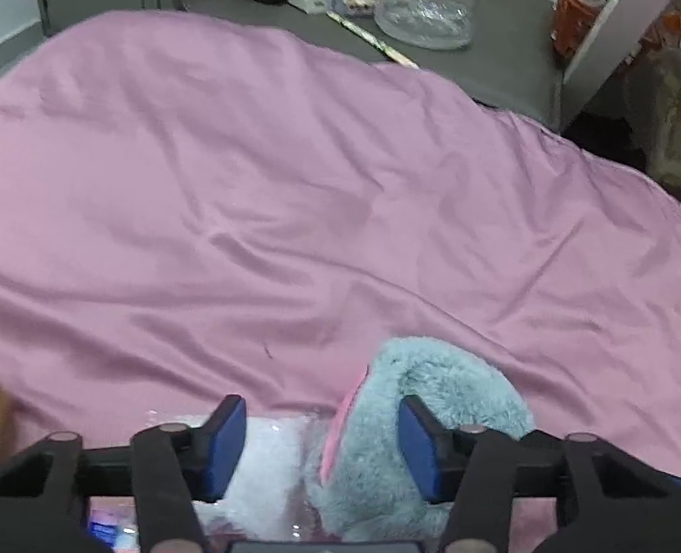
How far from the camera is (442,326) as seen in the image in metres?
0.25

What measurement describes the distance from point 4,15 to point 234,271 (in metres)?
1.40

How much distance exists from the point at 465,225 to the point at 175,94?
0.22 metres

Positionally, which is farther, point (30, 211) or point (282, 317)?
point (30, 211)

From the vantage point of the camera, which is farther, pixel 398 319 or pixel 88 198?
pixel 88 198

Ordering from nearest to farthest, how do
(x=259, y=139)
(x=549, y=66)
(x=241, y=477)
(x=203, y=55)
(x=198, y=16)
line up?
(x=241, y=477), (x=259, y=139), (x=203, y=55), (x=198, y=16), (x=549, y=66)

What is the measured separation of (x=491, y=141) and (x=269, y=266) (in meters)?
0.19

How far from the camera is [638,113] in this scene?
0.68 m

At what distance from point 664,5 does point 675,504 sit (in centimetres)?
42.0

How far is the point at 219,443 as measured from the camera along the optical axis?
0.351 ft

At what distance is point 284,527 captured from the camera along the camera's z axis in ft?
0.56

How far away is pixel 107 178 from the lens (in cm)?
28.7

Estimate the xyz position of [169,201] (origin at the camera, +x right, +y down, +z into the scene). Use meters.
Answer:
(-0.100, -0.044, 0.282)

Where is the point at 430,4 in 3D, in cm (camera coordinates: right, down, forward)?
(9.7, -29.0, 47.4)

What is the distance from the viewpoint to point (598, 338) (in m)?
0.25

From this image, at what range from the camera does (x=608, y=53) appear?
1.382 feet

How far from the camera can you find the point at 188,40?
1.259 feet

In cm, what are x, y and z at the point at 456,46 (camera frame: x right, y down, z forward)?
(12.7, -25.0, 49.6)

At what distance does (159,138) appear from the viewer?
0.31 meters

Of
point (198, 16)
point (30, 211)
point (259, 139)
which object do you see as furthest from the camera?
point (198, 16)

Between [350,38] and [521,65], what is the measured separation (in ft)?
0.64

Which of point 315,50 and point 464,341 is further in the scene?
point 315,50

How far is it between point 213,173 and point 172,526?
25.7 centimetres
